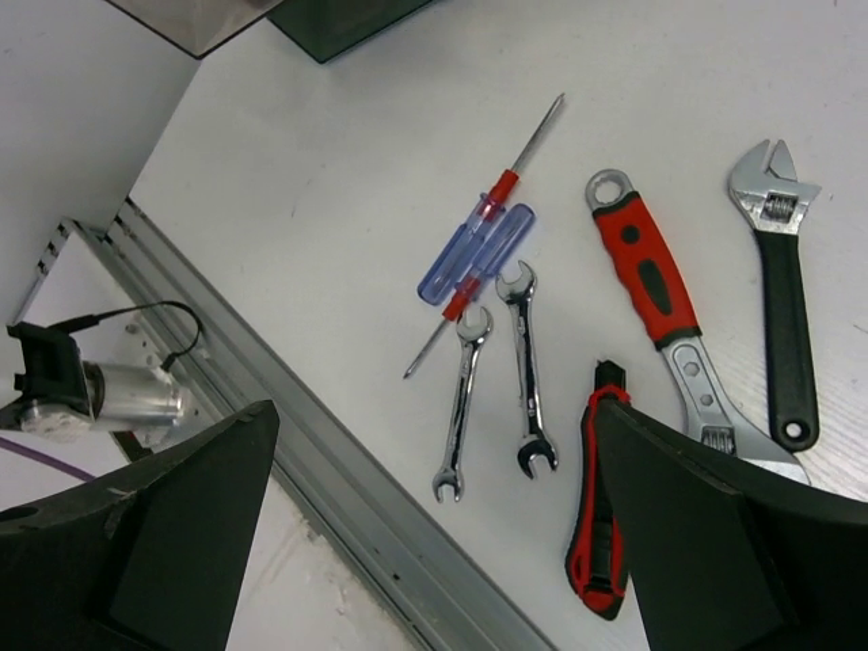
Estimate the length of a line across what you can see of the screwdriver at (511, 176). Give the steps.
True span ~ 18.6 cm
Opposite edges: (425, 302), (562, 103)
Span in the image = sqrt((562 - 425)**2 + (302 - 103)**2) = 242 px
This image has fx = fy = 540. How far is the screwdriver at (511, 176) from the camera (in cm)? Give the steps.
Depth = focal length * true span / span in the image = 540 * 18.6 / 242 = 41.5 cm
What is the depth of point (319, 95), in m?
0.530
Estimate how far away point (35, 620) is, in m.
0.062
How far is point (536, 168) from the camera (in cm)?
41.0
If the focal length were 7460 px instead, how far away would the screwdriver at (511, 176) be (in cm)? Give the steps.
Depth = focal length * true span / span in the image = 7460 * 18.6 / 242 = 573.4 cm
